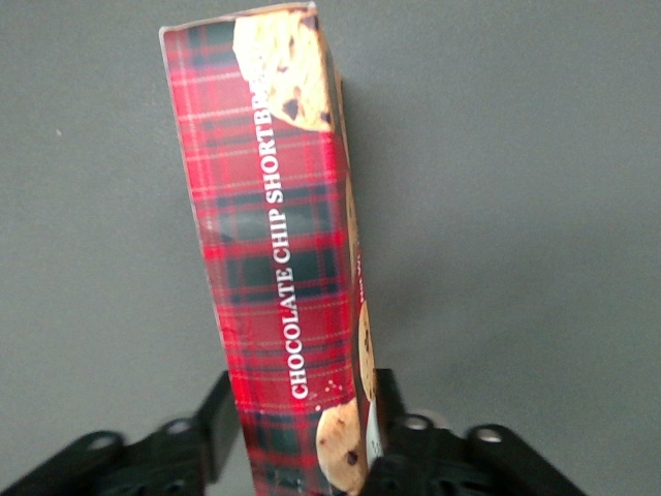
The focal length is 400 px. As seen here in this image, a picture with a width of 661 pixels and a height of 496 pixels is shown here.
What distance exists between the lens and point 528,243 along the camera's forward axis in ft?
0.623

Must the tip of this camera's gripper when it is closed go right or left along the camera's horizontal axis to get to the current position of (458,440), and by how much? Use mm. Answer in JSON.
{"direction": "right", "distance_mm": 47}

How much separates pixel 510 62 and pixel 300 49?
121mm

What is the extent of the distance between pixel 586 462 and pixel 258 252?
0.216m

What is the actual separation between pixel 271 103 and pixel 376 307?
0.124 metres

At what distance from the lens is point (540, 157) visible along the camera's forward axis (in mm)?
182

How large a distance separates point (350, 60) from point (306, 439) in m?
0.154

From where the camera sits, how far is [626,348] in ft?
0.649

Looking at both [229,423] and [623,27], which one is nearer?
[229,423]

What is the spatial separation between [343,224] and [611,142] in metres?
0.145

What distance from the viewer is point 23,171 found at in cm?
19.4

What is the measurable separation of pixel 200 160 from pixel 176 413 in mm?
165

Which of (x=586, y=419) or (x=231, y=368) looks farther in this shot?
(x=586, y=419)

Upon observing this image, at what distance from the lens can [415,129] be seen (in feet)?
0.599

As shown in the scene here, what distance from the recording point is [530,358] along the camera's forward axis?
201 millimetres

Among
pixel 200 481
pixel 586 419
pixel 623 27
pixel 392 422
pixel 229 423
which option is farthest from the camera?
pixel 586 419

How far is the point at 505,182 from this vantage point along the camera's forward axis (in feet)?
0.607

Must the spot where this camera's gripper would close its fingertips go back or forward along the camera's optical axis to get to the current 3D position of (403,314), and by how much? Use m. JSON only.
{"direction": "forward", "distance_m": 0.036}

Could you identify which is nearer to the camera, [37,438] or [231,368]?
[231,368]

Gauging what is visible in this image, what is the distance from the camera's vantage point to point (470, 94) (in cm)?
17.8

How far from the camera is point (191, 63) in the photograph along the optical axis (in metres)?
0.099

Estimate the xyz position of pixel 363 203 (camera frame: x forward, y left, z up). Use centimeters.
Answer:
(18.9, -1.4, 2.4)

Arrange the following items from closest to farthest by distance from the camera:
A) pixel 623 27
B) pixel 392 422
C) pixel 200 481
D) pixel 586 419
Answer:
pixel 200 481 < pixel 392 422 < pixel 623 27 < pixel 586 419

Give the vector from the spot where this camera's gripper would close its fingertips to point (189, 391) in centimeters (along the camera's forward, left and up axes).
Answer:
(4.9, 6.5, -2.1)

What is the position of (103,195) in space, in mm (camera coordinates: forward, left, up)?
(195, 112, 28)

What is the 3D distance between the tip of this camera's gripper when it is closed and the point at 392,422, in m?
0.056

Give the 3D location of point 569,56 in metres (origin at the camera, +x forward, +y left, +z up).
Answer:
(0.173, -0.103, 0.086)
